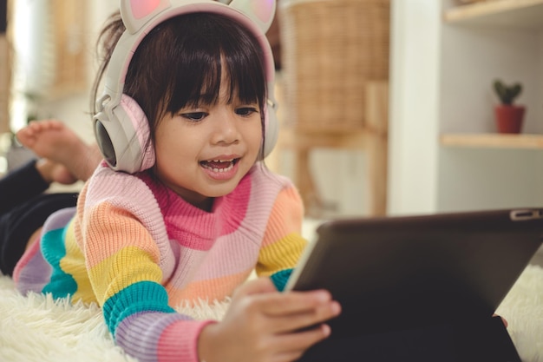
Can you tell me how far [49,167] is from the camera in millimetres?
1271

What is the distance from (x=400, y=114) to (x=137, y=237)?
50.4 inches

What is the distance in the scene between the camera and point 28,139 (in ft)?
3.94

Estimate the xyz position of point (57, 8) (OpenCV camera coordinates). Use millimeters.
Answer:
(-1659, -1339, 5023)

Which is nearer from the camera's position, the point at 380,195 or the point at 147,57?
the point at 147,57

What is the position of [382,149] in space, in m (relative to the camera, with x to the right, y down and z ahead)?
(0.34, -0.10, 1.99)

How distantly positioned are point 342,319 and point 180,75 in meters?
0.35

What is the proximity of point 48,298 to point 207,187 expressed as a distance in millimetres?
266

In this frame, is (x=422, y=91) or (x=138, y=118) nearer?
(x=138, y=118)

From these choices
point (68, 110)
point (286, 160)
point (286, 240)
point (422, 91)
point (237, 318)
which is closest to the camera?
point (237, 318)

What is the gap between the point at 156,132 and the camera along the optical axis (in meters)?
0.77

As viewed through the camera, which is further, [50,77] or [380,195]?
[50,77]

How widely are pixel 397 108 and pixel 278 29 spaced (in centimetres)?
70

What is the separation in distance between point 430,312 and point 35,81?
541 centimetres

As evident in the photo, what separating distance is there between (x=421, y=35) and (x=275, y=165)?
100 centimetres

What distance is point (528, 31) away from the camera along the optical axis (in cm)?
173

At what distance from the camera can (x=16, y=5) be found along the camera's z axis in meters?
5.33

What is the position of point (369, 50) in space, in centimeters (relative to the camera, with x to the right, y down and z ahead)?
(30, -39, 195)

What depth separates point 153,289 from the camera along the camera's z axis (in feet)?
2.14

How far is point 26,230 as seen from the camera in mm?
1093

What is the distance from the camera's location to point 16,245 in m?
1.08

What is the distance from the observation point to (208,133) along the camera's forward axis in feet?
2.47

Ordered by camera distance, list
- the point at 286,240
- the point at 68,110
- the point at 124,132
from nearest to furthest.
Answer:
the point at 124,132, the point at 286,240, the point at 68,110
